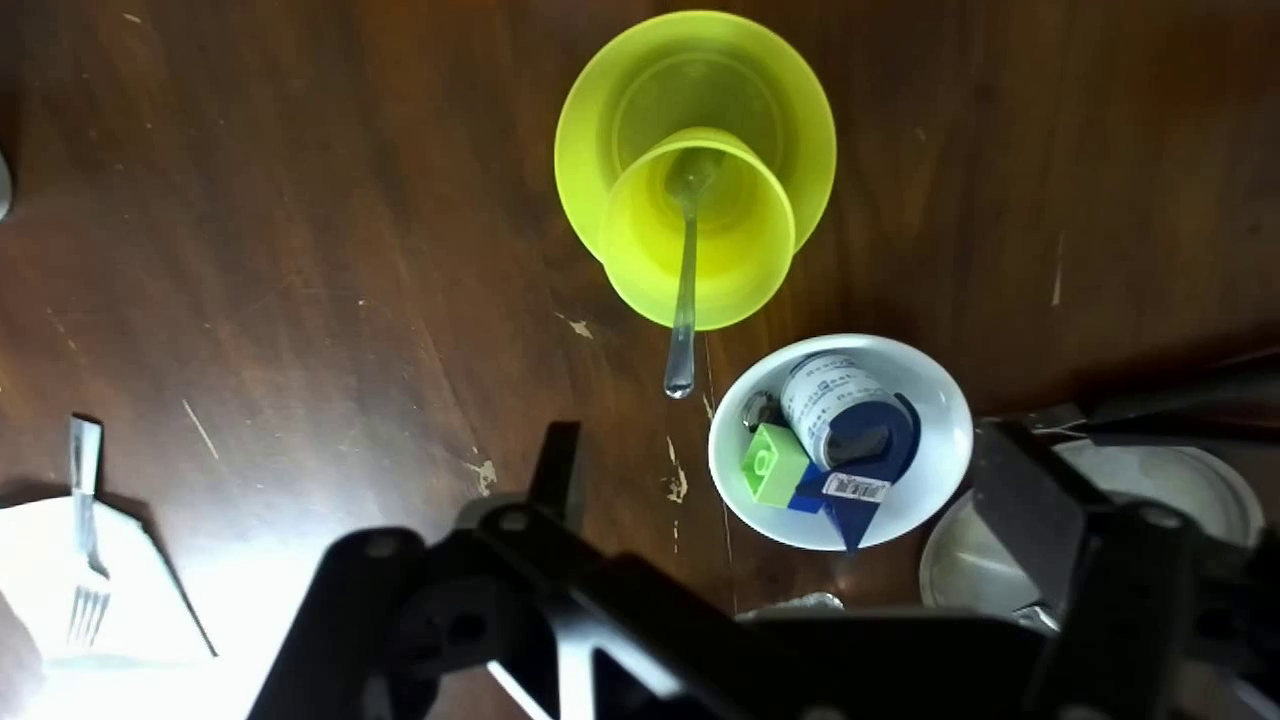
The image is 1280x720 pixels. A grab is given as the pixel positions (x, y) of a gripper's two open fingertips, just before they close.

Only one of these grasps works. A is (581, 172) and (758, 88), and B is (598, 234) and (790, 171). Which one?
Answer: B

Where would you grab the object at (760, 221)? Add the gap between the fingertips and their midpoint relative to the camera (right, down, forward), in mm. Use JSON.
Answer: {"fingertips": [[630, 313], [812, 247]], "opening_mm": 89, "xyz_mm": [33, -38, 336]}

